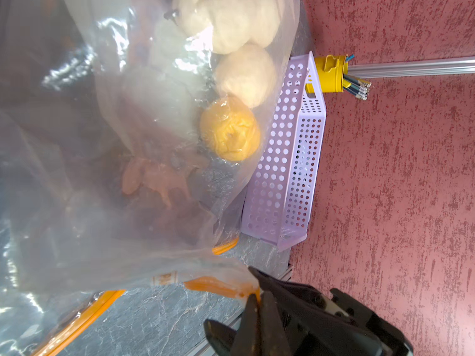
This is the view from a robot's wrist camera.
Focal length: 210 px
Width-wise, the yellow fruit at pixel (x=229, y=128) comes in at 6.4 cm.
